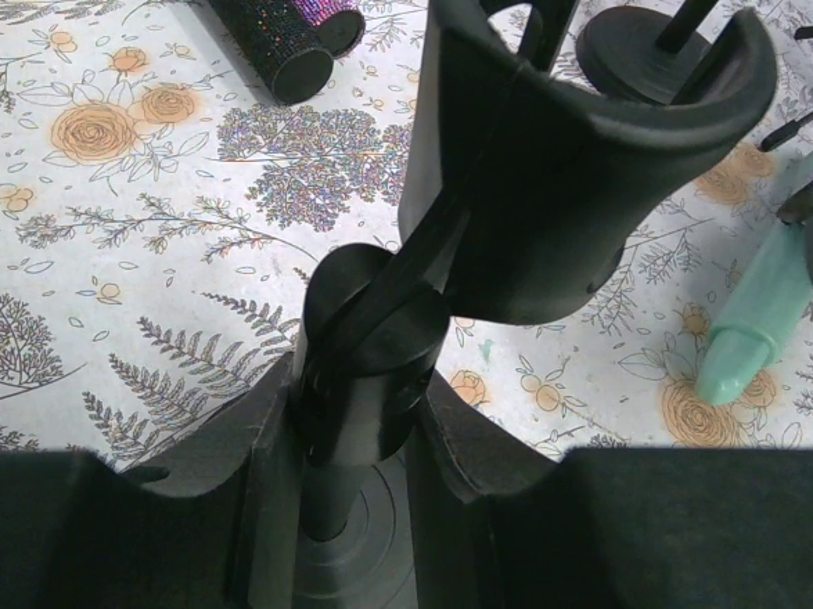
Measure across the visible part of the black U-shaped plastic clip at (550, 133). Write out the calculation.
Actual size: about 3.6 cm
Opposite edges: (417, 115), (722, 158)
Apparent size = sqrt((722 - 417)^2 + (158 - 115)^2) = 308 px
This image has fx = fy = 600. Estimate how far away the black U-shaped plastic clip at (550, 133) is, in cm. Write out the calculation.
Distance = focal length * actual size / apparent size = 600 * 3.6 / 308 = 7.0 cm
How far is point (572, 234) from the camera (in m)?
0.075
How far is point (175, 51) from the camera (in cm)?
33.6
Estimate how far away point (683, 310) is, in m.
0.314
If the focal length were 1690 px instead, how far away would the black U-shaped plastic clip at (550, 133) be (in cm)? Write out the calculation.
Distance = focal length * actual size / apparent size = 1690 * 3.6 / 308 = 19.8 cm
